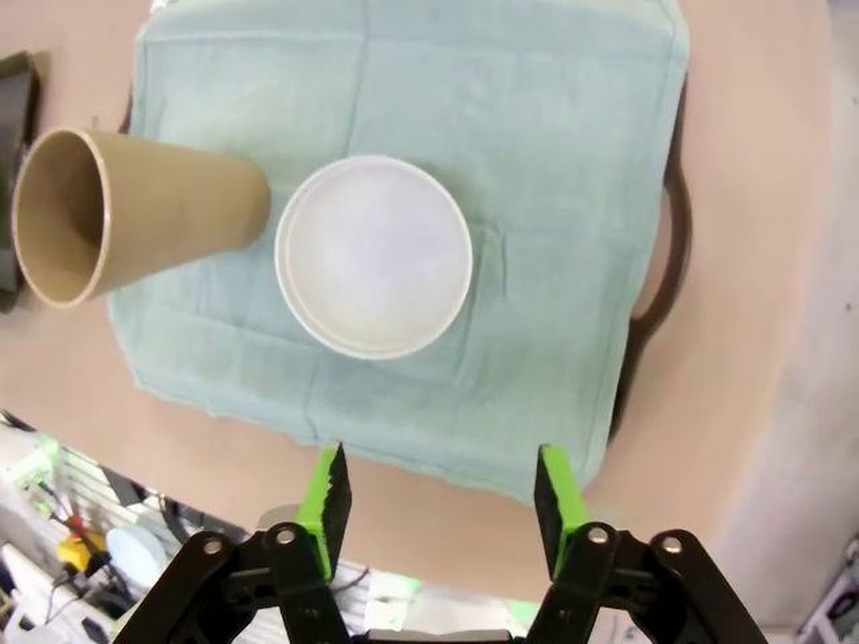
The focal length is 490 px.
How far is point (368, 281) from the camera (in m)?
0.31
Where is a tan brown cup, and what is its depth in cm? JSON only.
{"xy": [112, 208], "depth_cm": 16.5}
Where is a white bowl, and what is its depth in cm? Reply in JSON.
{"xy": [373, 260], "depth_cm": 30.7}
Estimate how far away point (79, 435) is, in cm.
43.4
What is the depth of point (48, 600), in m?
0.71
